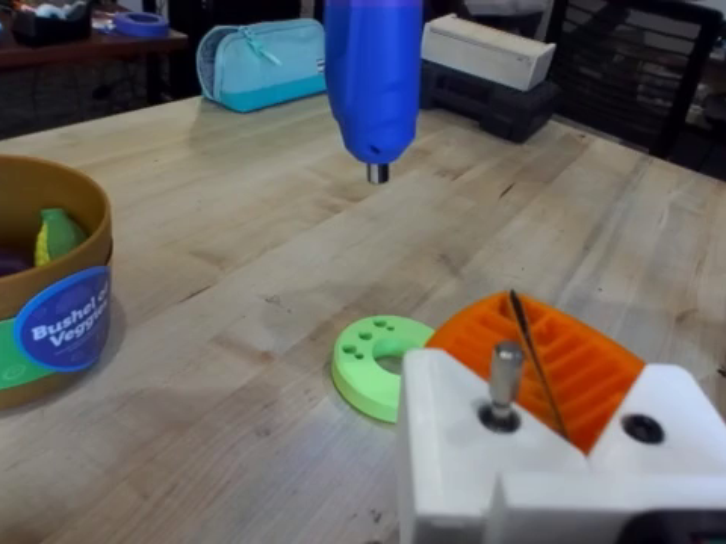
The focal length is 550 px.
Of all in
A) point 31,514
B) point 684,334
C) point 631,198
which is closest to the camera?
point 31,514

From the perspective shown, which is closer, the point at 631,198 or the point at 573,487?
the point at 573,487

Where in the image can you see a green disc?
(375, 363)

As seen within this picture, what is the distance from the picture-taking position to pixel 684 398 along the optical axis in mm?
114

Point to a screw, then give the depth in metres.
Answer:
(504, 383), 0.106 metres

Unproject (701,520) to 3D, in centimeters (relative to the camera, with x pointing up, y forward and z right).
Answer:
(-3.6, 7.9, 4.9)

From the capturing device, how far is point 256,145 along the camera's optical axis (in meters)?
0.616

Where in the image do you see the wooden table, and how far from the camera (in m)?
(232, 259), 0.448 m

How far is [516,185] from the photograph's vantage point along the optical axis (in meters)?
0.644

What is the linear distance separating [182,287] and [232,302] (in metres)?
0.040

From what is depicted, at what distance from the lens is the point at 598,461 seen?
0.100m

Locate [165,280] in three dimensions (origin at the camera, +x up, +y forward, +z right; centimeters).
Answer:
(-0.6, 41.6, -14.7)

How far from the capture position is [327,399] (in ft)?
1.143

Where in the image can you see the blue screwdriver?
(372, 83)

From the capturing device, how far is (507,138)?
29.69 inches

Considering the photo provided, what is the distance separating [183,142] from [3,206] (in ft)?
0.872

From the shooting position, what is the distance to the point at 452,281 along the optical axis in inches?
18.50

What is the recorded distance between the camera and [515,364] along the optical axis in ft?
0.345

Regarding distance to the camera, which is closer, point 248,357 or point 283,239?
point 248,357

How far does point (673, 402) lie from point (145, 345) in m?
0.324

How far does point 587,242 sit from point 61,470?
19.46 inches
